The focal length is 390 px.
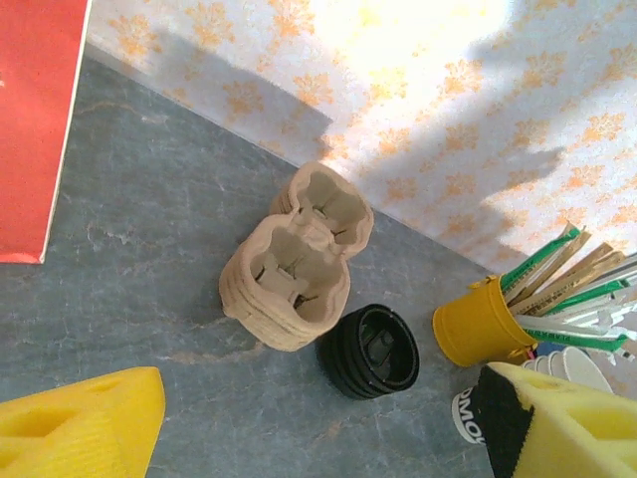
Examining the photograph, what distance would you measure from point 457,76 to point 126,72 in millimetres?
411

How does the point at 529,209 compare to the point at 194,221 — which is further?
the point at 529,209

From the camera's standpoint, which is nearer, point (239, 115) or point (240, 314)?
point (240, 314)

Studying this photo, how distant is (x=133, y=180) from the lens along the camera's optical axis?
1.320ft

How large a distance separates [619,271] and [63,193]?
61.7cm

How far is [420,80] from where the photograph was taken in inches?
19.52

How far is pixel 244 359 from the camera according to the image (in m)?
0.373

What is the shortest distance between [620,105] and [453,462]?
505 millimetres

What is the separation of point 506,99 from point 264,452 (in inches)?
19.91

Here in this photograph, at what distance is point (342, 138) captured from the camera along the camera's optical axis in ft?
1.865

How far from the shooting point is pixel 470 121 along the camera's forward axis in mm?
541

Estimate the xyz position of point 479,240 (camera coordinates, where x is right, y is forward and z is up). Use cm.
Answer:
(31.4, 73.9, -0.1)

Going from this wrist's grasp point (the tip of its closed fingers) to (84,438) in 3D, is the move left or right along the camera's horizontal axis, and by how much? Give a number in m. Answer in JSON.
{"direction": "left", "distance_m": 0.040}

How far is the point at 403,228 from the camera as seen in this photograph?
0.654m

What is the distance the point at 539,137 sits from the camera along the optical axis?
0.556m

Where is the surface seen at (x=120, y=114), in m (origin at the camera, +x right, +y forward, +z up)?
(-0.216, 0.436, 0.141)

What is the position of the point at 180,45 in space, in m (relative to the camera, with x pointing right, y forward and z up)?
(-0.160, 0.468, 0.234)

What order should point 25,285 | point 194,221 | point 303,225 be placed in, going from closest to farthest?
point 25,285 < point 303,225 < point 194,221

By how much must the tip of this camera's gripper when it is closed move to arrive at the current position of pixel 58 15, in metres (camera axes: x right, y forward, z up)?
(-0.107, 0.067, 0.127)

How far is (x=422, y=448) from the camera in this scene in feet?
1.452

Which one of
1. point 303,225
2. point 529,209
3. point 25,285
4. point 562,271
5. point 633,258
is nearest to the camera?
point 25,285

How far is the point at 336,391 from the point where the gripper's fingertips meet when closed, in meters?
0.347

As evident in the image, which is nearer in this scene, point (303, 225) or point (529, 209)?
point (303, 225)

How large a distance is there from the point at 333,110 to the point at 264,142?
113mm

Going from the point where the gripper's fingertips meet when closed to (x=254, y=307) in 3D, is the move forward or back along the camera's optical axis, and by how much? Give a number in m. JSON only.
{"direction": "forward", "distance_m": 0.231}

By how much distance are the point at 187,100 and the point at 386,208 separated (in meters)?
0.357

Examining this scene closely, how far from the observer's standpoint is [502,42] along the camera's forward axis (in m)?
0.455
